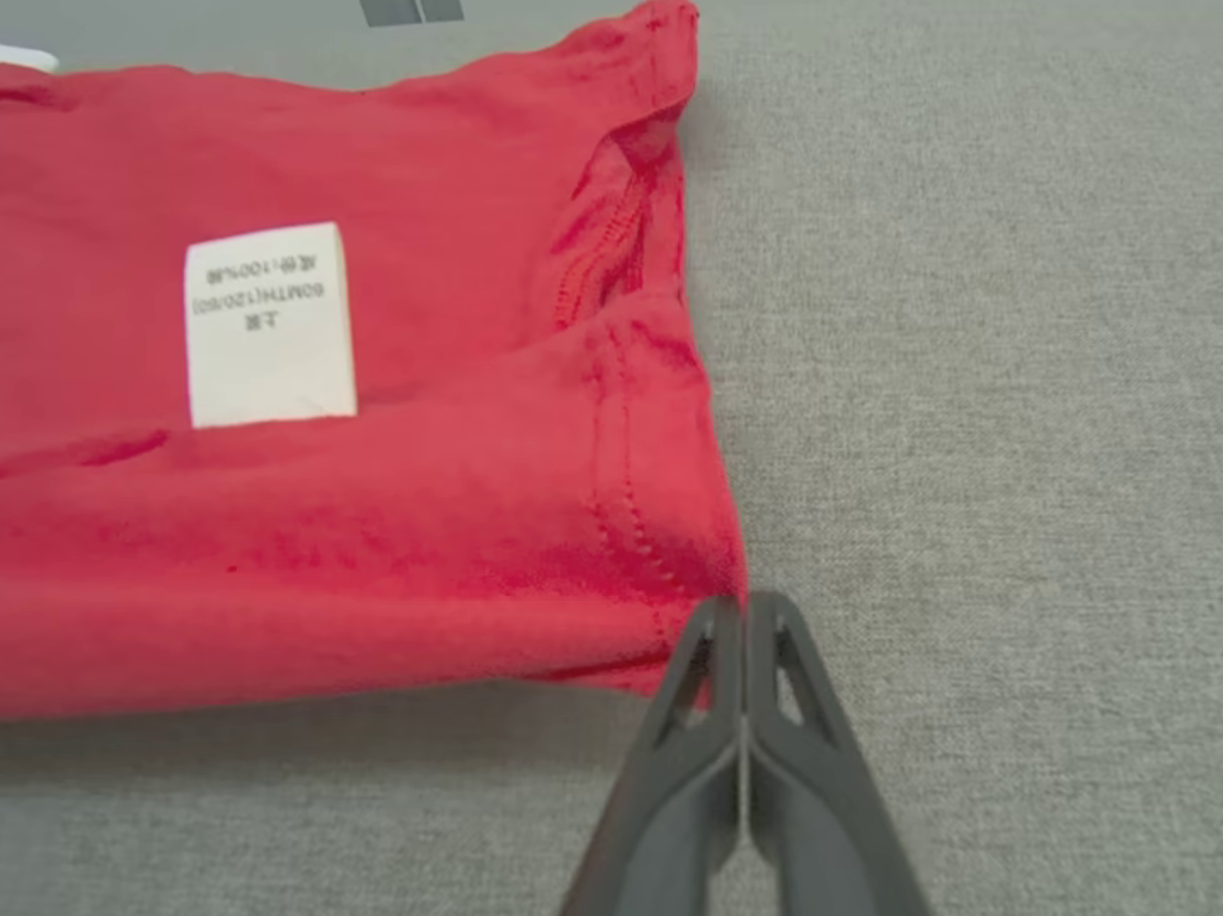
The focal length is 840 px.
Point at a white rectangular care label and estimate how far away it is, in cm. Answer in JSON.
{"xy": [271, 378], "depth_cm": 17.9}
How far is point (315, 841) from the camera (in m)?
0.137
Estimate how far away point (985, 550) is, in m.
0.161
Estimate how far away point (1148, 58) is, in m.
0.294
